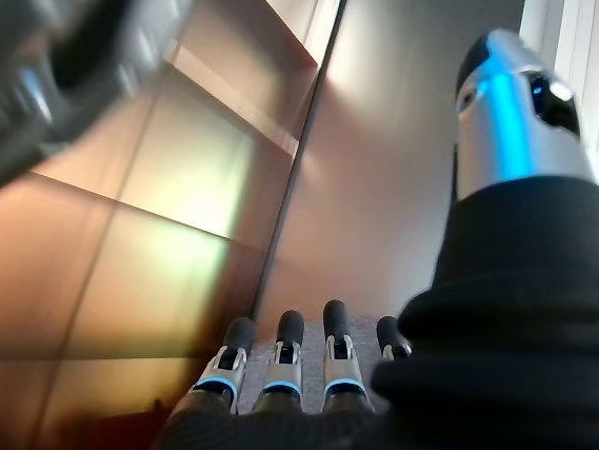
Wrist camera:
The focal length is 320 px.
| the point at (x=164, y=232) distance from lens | 105.3 centimeters |
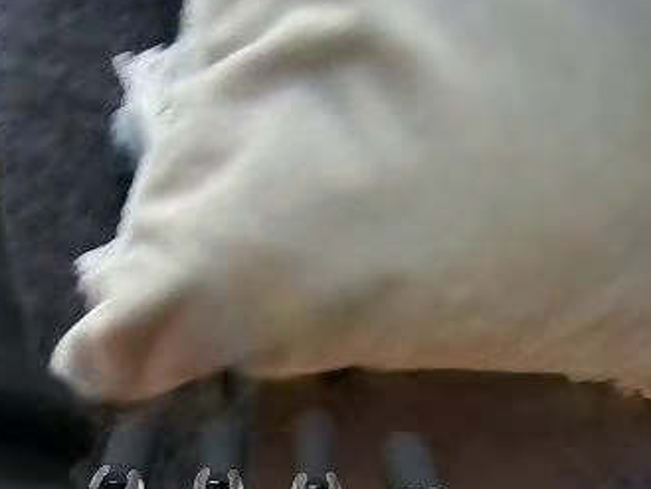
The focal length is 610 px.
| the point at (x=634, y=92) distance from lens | 17.7 centimeters |
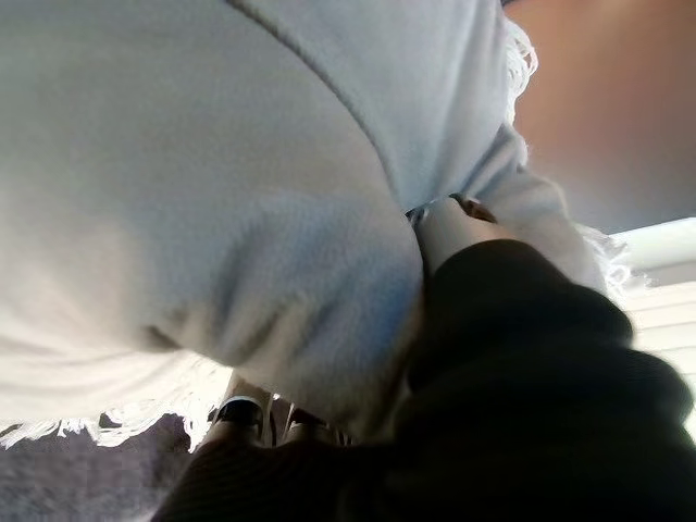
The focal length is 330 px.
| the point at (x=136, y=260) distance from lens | 5.6 centimeters |
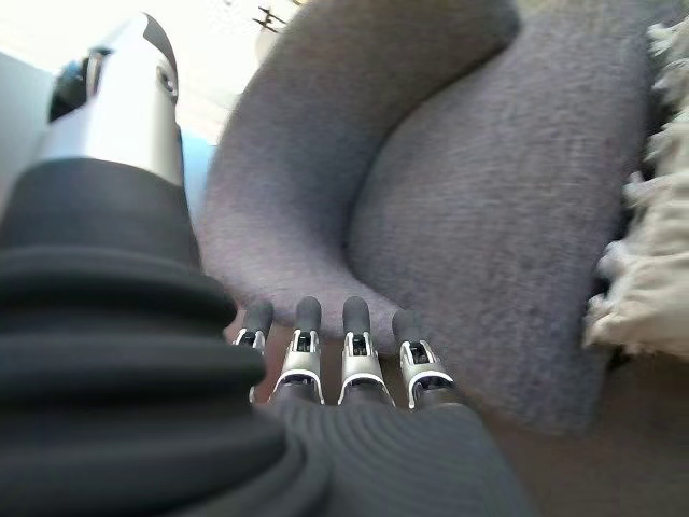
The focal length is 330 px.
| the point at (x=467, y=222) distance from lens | 51.5 centimeters |
